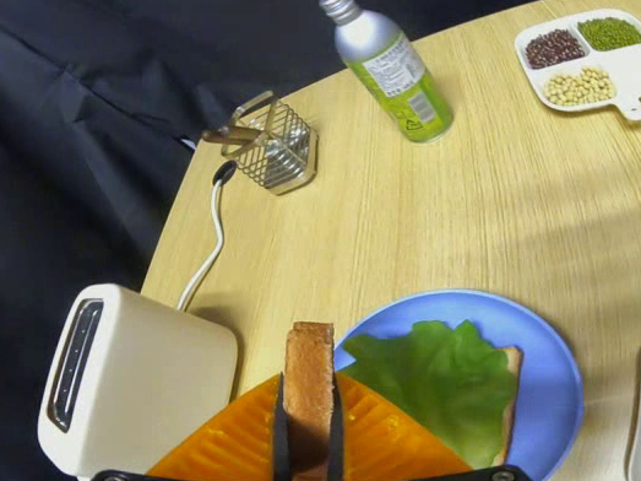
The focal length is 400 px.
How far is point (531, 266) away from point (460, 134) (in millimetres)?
186

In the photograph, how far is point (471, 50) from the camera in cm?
43.9

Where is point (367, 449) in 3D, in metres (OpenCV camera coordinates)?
(0.013, 0.065, 0.095)

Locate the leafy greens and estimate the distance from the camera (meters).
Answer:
(446,378), 0.242 meters

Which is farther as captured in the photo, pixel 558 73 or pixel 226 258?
pixel 226 258

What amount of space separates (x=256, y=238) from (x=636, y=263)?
420 mm

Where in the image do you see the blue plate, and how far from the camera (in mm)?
(557, 372), 206 mm

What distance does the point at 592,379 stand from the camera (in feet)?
0.671

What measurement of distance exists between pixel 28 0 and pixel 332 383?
42.15 inches

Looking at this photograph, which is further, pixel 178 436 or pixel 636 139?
pixel 178 436

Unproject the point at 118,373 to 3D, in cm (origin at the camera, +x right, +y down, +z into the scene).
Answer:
(-16.4, 12.8, 28.5)

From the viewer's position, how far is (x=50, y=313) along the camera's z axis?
76.6 centimetres

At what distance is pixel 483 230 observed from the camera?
31.8 centimetres

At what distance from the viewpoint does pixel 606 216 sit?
0.822ft

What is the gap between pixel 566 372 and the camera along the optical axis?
196 millimetres

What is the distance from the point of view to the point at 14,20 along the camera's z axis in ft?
2.046

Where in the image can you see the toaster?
(134, 378)

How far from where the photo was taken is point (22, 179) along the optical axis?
762 millimetres

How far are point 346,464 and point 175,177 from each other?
1.082 metres

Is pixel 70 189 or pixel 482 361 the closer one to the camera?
pixel 482 361
